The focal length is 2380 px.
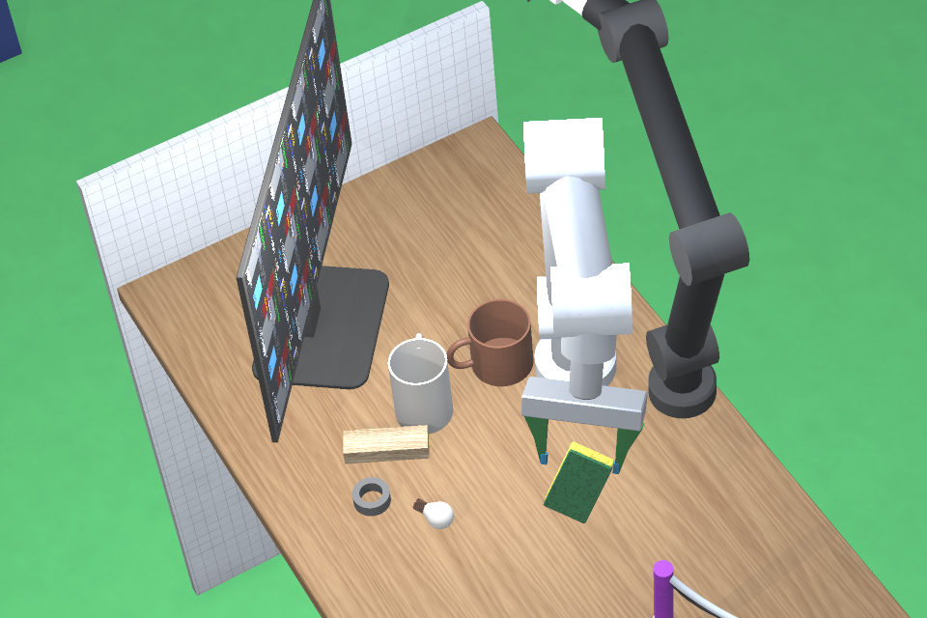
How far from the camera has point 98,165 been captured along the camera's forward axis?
15.925 feet

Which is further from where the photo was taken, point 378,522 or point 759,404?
point 759,404

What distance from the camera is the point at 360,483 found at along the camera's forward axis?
128.01 inches

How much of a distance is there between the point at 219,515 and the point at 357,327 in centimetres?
73.4

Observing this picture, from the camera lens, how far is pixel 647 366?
11.058 feet

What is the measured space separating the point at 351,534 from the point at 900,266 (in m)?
1.690

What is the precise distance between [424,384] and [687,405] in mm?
366

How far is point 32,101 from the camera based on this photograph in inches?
196.28

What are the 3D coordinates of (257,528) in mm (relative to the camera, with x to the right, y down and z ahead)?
(-358, 381, 4126)

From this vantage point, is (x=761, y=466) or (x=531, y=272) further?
(x=531, y=272)

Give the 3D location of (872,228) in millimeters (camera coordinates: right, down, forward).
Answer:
(792, -156, 4604)

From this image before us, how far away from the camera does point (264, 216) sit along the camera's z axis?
303.4cm

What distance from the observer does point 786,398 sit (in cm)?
435.6

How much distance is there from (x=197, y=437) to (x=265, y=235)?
2.943 feet

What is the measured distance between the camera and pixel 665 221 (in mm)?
4651

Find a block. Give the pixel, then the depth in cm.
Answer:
[385,444], 328.3 cm

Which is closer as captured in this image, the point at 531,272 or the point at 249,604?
the point at 531,272

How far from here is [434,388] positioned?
3250mm
